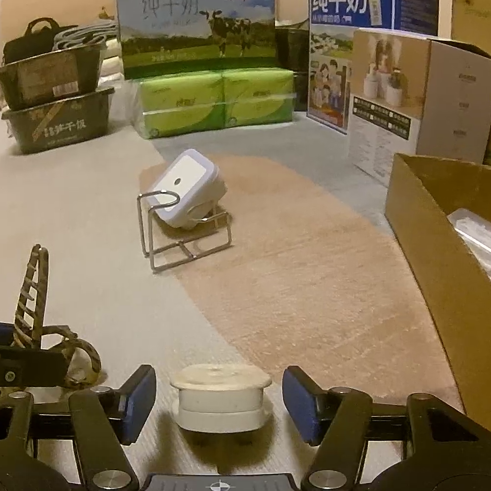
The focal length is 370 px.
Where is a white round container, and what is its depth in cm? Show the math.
Position in the image: (220, 400)
Edges: (178, 398), (264, 398)
Size in pixels = 264 - 178 = 86 px
True size: about 3.0 cm
Distance = focal length * true size / size in pixels = 370 * 3.0 / 86 = 12.9 cm
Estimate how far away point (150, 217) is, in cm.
31.6
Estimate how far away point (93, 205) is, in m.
0.366
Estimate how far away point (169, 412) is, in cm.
17.9
